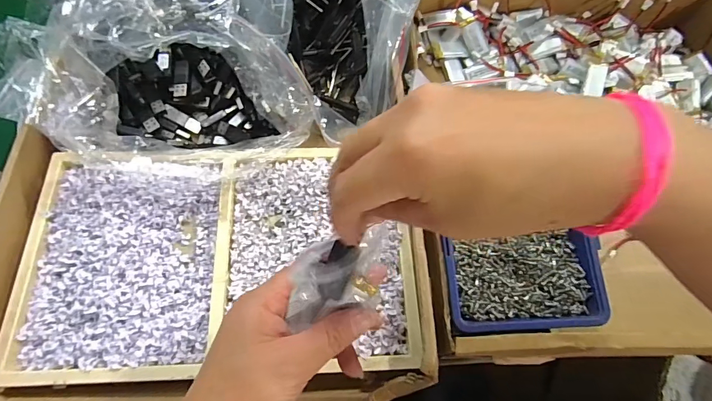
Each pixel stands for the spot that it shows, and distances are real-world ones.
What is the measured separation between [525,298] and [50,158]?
434mm

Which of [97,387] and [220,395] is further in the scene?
[97,387]

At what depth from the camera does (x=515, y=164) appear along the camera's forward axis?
0.139 m

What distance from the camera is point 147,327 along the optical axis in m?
0.312

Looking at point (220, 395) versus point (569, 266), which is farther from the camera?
point (569, 266)

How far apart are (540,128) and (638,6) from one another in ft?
1.424

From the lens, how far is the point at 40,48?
0.972ft

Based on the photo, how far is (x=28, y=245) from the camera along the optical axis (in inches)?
12.83

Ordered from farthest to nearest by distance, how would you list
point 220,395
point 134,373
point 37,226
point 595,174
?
point 37,226
point 134,373
point 220,395
point 595,174

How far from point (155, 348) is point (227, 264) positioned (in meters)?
0.081

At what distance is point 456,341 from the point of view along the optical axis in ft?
0.982

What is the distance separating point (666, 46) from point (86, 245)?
629 mm

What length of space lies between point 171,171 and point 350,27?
22.8cm

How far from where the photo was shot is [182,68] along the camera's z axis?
39.8 cm

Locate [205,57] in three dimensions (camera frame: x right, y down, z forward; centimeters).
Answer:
(-15.6, -14.8, 40.0)

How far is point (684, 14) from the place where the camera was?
0.477 meters

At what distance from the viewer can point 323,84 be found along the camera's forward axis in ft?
1.450

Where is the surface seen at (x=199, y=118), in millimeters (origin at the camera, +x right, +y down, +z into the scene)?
(-166, -87, 412)

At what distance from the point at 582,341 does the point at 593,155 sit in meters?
0.223

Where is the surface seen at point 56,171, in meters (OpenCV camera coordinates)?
(-0.275, -0.027, 0.353)

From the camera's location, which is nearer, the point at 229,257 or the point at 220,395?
the point at 220,395

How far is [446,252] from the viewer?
320mm

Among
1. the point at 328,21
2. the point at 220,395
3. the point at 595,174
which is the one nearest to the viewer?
the point at 595,174
